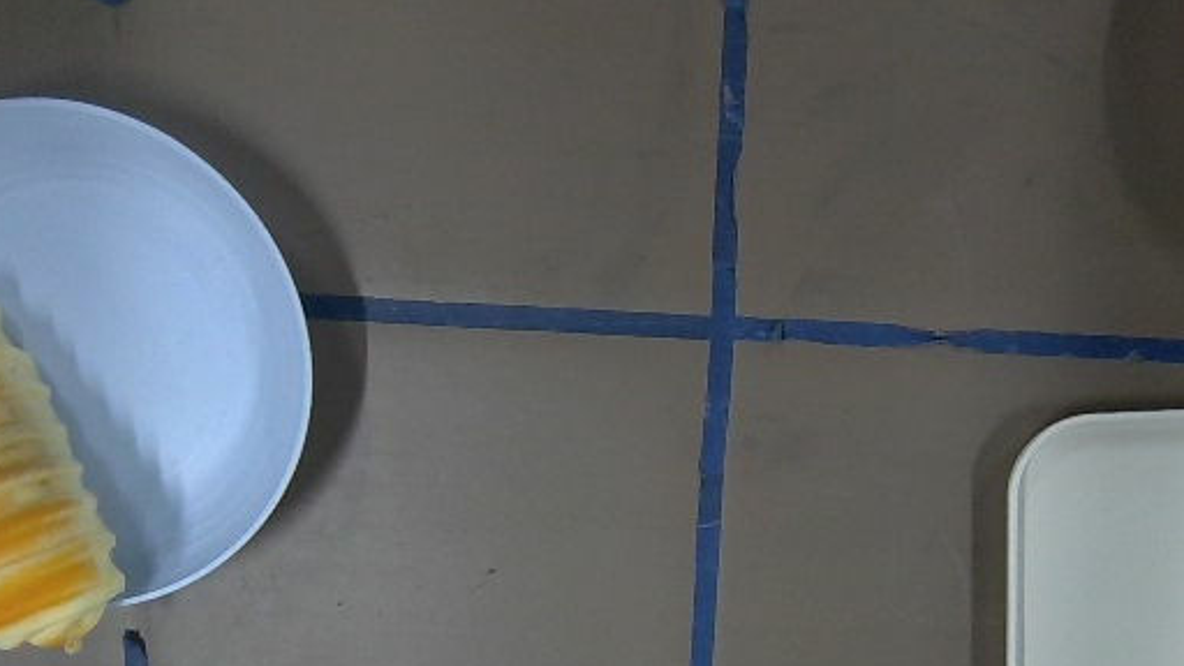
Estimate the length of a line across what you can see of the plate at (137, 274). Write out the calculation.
True size ≈ 18.4 cm
Edge pixels: (28, 100), (254, 530)
Size in pixels = √((254 − 28)² + (530 − 100)²) = 486 px
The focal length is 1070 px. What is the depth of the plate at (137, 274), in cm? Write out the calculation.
Depth = focal length × true size ÷ size in pixels = 1070 × 18.4 ÷ 486 = 40.5 cm
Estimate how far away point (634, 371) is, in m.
0.45
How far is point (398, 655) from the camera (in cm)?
47.2
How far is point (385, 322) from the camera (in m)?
0.45
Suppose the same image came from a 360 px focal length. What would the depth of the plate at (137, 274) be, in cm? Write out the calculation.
Depth = focal length × true size ÷ size in pixels = 360 × 18.4 ÷ 486 = 13.6 cm
